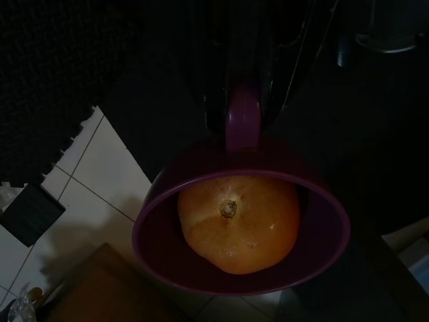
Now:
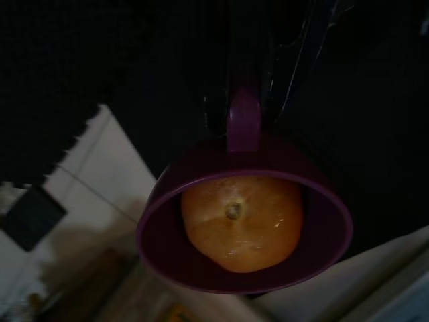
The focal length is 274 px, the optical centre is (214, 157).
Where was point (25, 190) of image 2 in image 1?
[22, 189]
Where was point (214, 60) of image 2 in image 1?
on the gripper
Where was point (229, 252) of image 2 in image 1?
moved
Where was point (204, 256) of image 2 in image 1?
moved
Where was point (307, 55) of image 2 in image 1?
on the gripper
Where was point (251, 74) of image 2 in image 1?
on the gripper
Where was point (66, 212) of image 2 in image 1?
[64, 209]
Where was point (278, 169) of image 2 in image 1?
on the gripper
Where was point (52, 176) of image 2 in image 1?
[50, 175]
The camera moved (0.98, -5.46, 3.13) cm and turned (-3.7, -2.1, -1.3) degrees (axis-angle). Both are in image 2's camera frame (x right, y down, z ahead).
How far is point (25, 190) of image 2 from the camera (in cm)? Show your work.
Match in image 1: (22, 189)
Lens distortion: small
Corrected for the turn = (22, 189) rotated by (3.7, 2.1, 1.3) degrees = (37, 166)
Parallax in y = 166 - 190 = -24 px
Pixels from centre = 166 - 157 = 9 px
Depth = (focal length * move down - pixels from centre * move ahead) / parallax = (274 * (-5.46) - 9 * 3.13) / (-24) = (-1496.04 - 28.17) / (-24) = -1524.21 / (-24) = 63.5 cm
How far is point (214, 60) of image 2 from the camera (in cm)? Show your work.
Match in image 1: it moves with the camera, so can't triangulate
Depth by eye: about 6.7 cm
